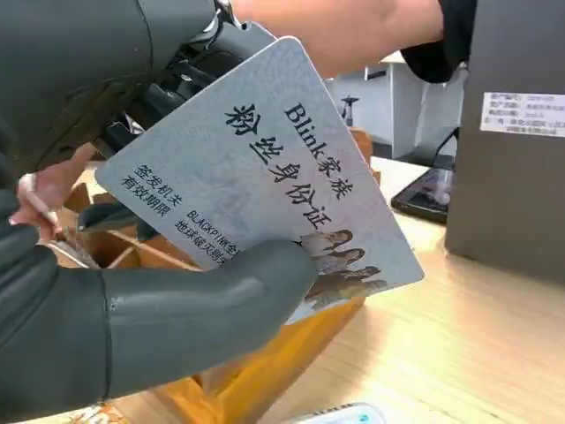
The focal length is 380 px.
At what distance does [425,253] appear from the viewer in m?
0.397

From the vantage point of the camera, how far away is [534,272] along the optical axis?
34.1cm

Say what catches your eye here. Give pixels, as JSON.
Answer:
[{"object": "card", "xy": [267, 185]}]

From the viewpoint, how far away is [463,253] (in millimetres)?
380

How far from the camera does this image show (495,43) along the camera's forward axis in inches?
10.83

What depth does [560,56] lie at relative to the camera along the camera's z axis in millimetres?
255

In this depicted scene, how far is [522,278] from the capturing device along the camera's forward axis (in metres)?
0.347

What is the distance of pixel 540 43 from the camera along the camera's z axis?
0.847ft

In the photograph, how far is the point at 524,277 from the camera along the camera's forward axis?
34.8 cm
